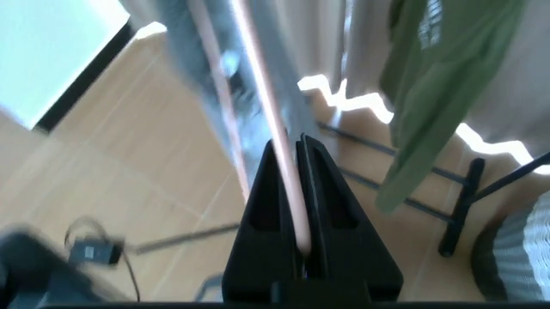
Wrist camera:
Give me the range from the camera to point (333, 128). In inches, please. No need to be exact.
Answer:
44 in
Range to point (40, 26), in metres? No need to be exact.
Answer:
1.31 m
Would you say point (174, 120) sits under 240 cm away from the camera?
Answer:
yes
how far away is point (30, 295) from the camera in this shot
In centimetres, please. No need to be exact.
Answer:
34 cm
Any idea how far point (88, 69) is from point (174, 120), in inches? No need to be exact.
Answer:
25 in
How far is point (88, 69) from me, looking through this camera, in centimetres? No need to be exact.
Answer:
147 cm
